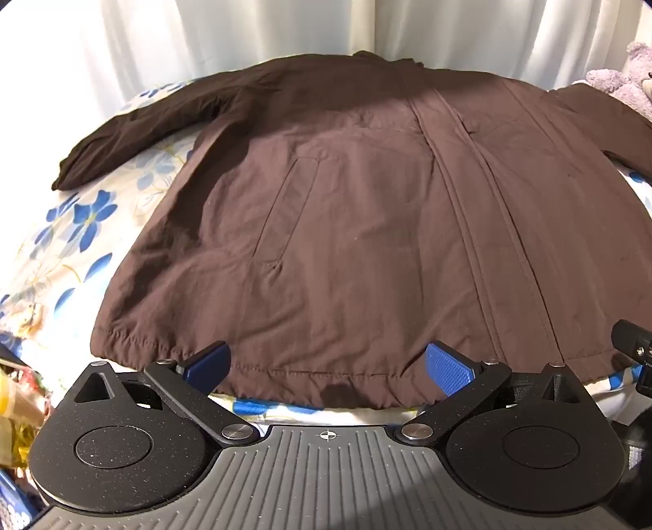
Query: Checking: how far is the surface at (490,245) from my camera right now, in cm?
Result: 30.4cm.
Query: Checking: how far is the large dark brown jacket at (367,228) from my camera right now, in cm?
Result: 32.0cm.
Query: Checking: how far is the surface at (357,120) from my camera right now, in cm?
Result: 45.0cm.
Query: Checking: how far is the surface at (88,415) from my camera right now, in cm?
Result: 5.3cm.
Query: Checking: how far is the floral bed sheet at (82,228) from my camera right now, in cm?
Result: 36.0cm.
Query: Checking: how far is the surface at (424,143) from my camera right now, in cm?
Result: 41.5cm.
